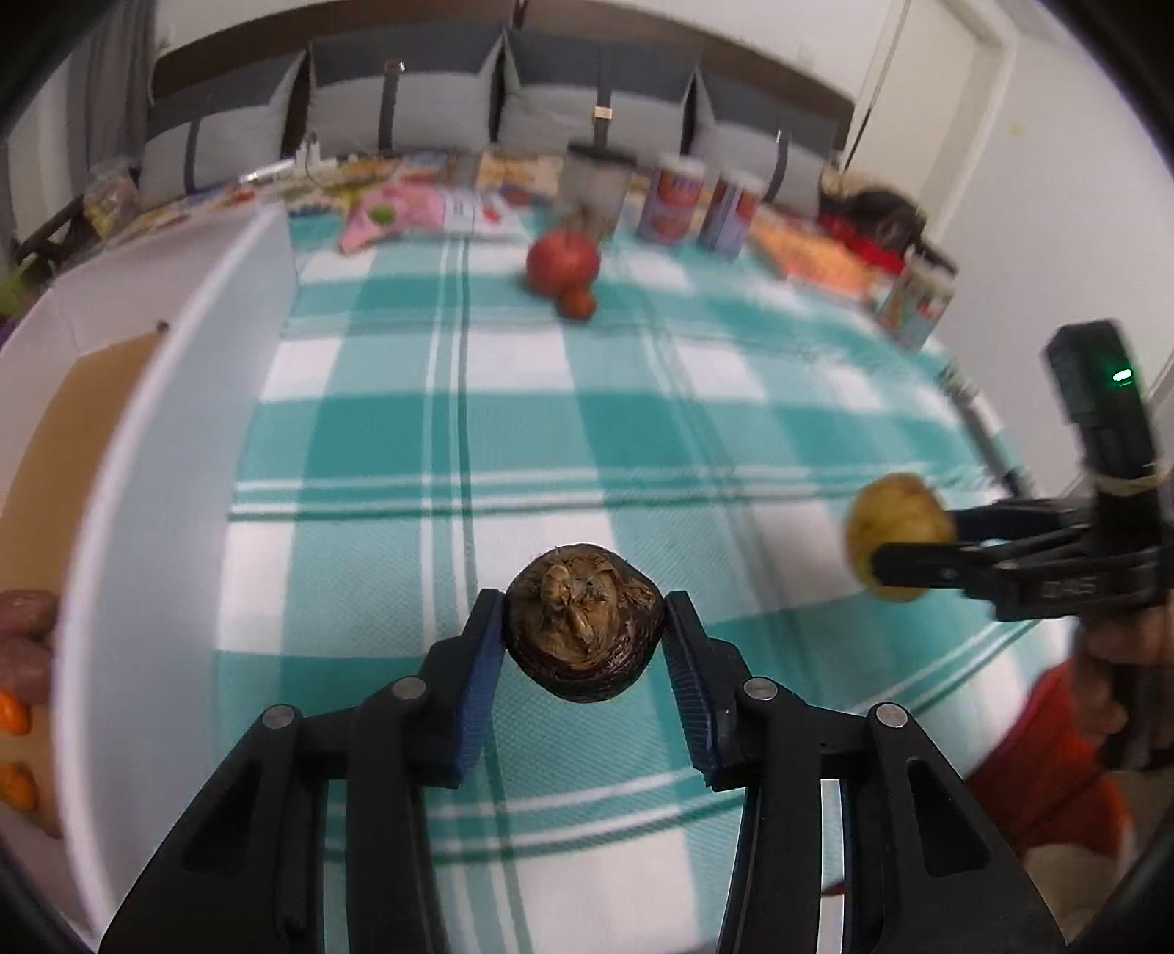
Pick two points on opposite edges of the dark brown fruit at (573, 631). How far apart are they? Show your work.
Actual size ≈ 3.8 cm
Endpoints: (536, 682), (626, 562)
Apparent size = √((626 - 536)² + (682 - 562)²) = 150 px
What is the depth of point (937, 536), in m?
0.16
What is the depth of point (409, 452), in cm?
26.0
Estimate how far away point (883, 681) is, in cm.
22.0
